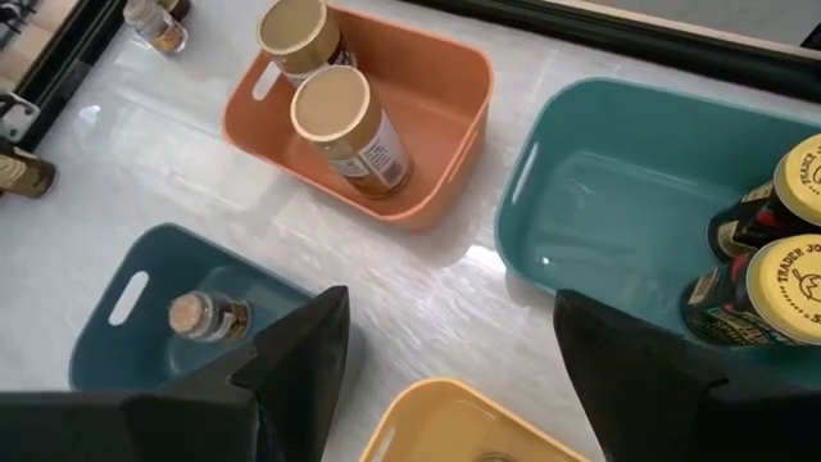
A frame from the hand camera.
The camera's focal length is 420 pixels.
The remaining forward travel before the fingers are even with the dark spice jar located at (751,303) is 81 mm.
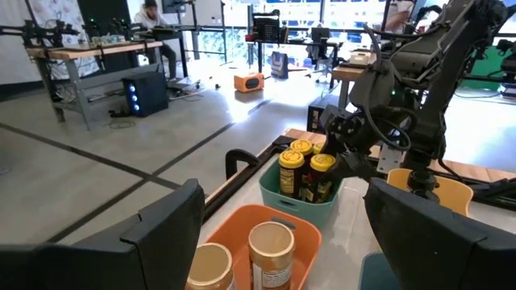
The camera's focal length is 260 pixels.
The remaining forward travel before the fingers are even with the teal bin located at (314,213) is 292 mm.
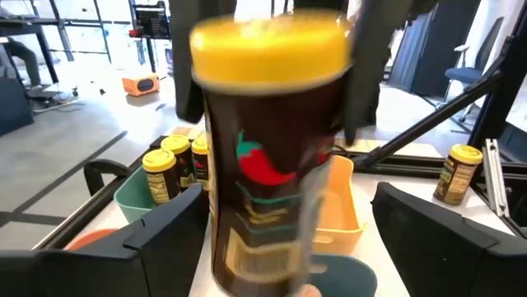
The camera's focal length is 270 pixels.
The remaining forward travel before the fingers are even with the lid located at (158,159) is 294 mm.
